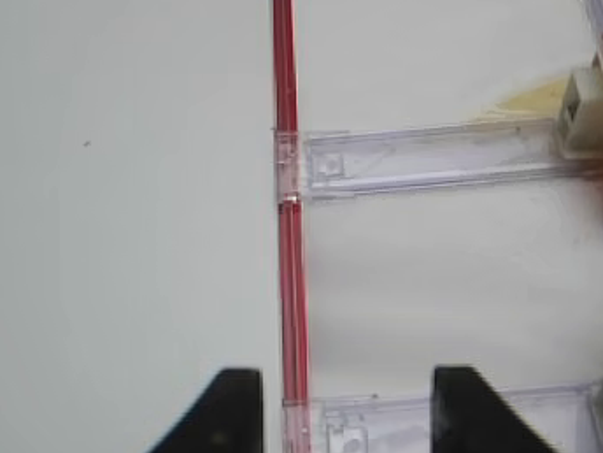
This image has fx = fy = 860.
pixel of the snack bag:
Not found.
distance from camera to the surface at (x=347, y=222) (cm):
39
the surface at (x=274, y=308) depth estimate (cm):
37
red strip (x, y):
(x=288, y=208)
